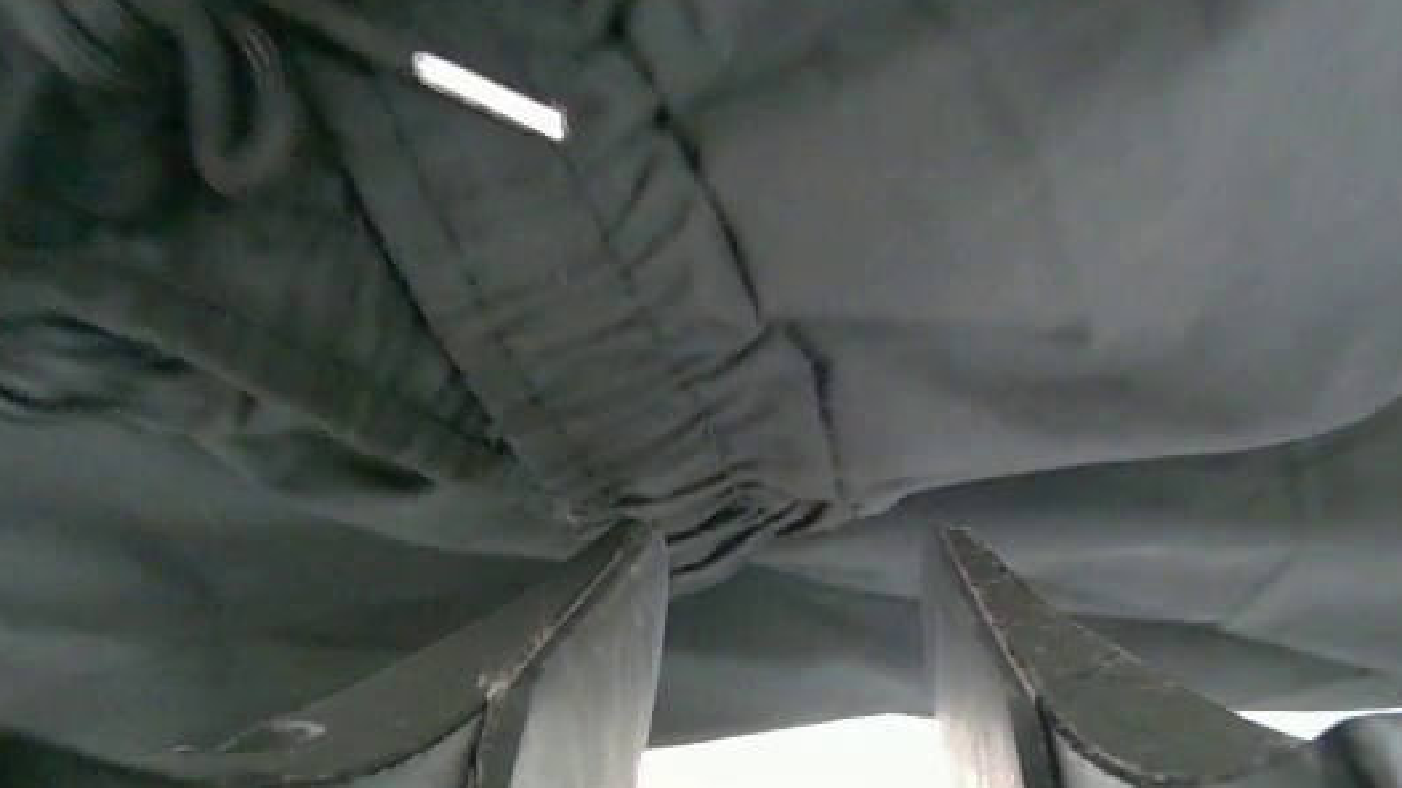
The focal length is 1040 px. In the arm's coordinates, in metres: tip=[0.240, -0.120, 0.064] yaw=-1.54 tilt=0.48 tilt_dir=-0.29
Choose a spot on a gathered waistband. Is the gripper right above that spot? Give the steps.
Gathered waistband: pixel (639, 400)
Going straight down, the gripper lands at: (771, 471)
Offset right in the image ≈ -0.020 m
Offset up in the image ≈ 0.016 m
Image right, in the arm's axes = (cos(yaw), sin(yaw)) = (cos(-1.54), sin(-1.54)) = (0.031, -1.000)
Image up, in the arm's axes = (-sin(yaw), cos(yaw)) = (1.000, 0.031)
Move = offset right × image right + offset up × image up = -0.020 × (0.031, -1.000) + 0.016 × (1.000, 0.031) = (0.015, 0.020) m
Target = tip + move = (0.240, -0.120) + (0.015, 0.020) = (0.255, -0.100) m
Distance to move = √(0.015² + 0.020²) = 0.025 m
Lined up (within 0.02 m)? 0.025 ≥ 0.02, so no
